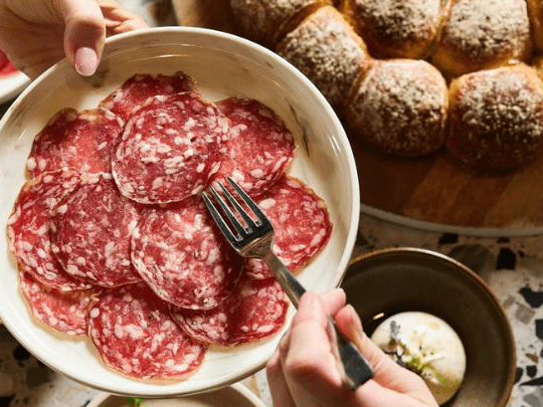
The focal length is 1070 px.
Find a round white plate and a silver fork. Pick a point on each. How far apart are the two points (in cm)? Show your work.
Round white plate: pixel (216, 84), depth ≈ 64.6 cm
Silver fork: pixel (261, 248), depth ≈ 60.2 cm
Difference in the image plane ≈ 10.3 cm
Depth difference = 64.6 - 60.2 = 4.4 cm
Distance = √(difference in the image plane² + depth difference²) = √(10.3² + 4.4²) = 11.2 cm
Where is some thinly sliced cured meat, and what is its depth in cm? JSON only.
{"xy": [39, 228], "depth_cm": 64.3}
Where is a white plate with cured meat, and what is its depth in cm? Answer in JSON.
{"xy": [49, 182], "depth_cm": 63.5}
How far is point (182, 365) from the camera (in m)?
0.635
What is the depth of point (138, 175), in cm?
62.7
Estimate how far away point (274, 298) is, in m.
0.630
